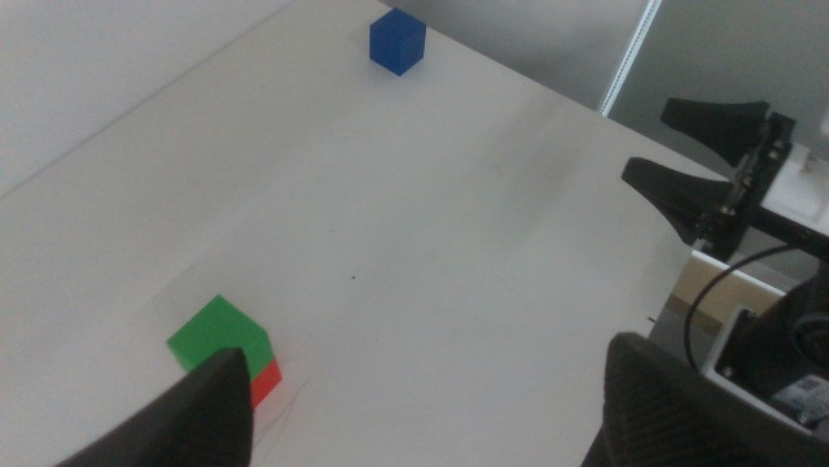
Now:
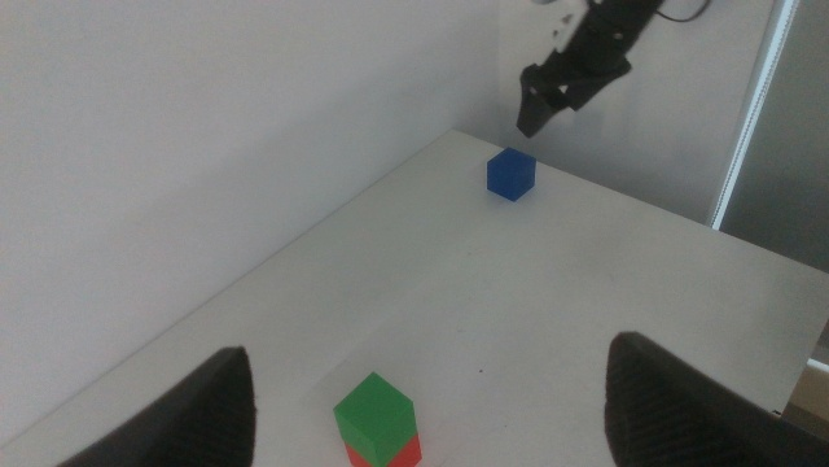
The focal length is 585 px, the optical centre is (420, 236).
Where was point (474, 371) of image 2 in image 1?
[346, 277]
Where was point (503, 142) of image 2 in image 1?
[390, 0]
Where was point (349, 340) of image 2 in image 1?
[199, 240]
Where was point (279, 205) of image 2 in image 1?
[100, 69]
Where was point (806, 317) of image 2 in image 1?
hidden
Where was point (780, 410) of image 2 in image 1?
[656, 315]
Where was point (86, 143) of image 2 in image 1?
out of view
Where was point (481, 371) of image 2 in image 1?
[353, 277]
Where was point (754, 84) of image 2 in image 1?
out of view
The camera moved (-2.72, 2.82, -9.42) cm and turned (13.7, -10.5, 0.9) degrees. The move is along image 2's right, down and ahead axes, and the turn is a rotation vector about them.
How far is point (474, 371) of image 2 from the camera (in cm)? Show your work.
Same point in image 1: (346, 277)
Lens distortion: small
With the camera's turn undone = (346, 277) rotated by (-13.7, 10.5, -0.9) degrees = (455, 423)
Shift in y = 423 - 371 = 52 px
Pixels from centre = 423 - 236 = 187 px
Depth = (focal length · move down - pixels from centre · move ahead) / shift = (585 · 2.82 - 187 · (-9.42)) / 52 = (1649.7 - (-1761.54)) / 52 = 3411.24 / 52 = 65.6 cm
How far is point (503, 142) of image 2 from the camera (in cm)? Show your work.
Same point in image 1: (390, 0)
Lens distortion: small
With the camera's turn undone = (390, 0) rotated by (-13.7, 10.5, -0.9) degrees = (494, 150)
Shift in x = 494 - 503 = -9 px, too small to triangulate
Depth ≈ 118.3 cm
